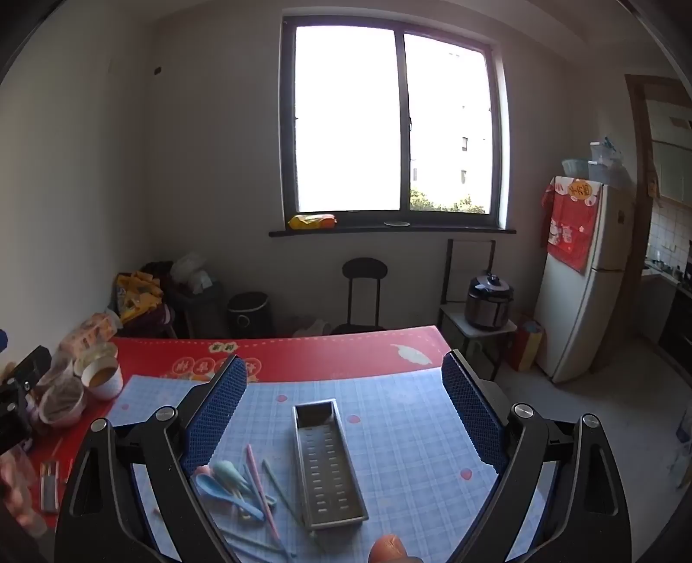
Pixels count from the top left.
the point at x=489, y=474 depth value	0.355 m
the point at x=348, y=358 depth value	0.731 m
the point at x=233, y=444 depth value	0.455 m
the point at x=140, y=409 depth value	0.494 m
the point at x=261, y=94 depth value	1.104 m
